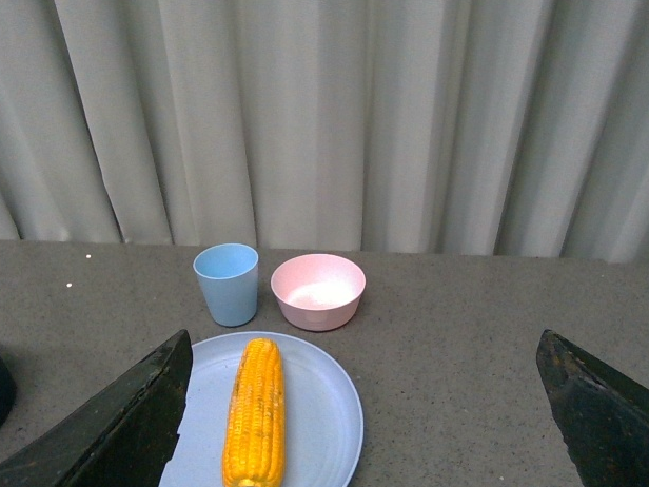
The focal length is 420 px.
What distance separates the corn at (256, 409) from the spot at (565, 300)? 44.1 centimetres
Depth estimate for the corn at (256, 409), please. 36.0 centimetres
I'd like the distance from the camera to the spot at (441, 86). 56.1 centimetres
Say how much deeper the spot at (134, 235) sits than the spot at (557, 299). 12.6 centimetres
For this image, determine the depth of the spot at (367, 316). 54.1 centimetres
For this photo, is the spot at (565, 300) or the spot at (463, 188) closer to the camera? The spot at (565, 300)
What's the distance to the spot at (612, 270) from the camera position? 63.0 centimetres
